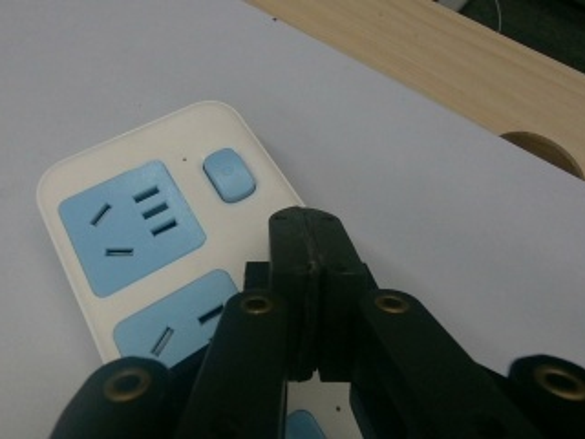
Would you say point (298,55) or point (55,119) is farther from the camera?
point (298,55)
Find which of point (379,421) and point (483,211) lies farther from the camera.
point (483,211)
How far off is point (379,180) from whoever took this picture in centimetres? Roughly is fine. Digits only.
17
